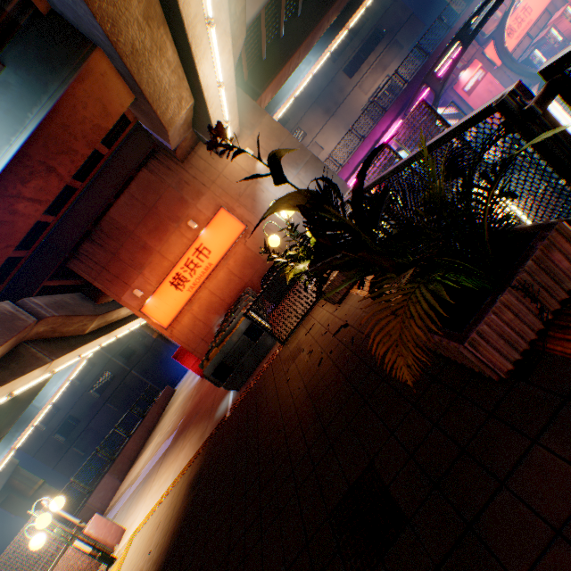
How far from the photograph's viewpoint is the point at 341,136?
39906 millimetres

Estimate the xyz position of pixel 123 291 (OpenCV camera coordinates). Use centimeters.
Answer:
(-819, 29, 1445)

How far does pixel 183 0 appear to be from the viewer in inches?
231

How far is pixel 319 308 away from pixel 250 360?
2.52 metres

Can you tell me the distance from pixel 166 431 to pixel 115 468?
460cm

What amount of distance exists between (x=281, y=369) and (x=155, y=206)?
12075mm

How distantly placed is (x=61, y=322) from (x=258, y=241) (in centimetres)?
1076

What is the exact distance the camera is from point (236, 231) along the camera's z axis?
14.7 meters

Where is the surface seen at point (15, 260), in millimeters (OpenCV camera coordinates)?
(-11034, -1003, 11672)

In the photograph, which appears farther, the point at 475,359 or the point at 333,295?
the point at 333,295

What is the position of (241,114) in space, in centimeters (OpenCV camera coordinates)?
(-224, -865, 1446)

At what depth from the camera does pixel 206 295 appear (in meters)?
15.0

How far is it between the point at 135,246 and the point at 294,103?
34.5 meters

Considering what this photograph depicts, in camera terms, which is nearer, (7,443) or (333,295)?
(333,295)

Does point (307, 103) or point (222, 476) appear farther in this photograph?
point (307, 103)

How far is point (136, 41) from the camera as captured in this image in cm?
637

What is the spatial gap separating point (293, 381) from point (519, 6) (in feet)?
99.9

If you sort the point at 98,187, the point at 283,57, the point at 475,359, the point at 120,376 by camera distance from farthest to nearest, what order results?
the point at 120,376 → the point at 283,57 → the point at 98,187 → the point at 475,359

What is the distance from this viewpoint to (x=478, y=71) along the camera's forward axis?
20.0m

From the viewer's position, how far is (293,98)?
24.3 meters

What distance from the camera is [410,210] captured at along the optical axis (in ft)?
7.37

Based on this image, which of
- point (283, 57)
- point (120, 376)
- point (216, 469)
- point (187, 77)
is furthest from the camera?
point (120, 376)

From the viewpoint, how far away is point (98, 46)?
6691mm
